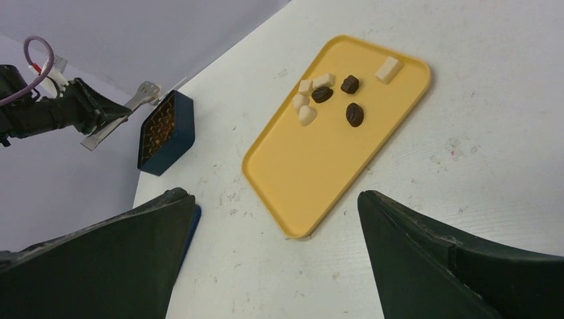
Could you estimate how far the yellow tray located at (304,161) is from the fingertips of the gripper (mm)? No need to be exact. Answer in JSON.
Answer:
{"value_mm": 321}
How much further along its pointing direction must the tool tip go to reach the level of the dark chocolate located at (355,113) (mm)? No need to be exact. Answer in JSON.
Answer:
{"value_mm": 235}
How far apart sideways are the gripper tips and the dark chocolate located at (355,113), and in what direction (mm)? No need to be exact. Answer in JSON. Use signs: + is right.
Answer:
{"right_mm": 112}
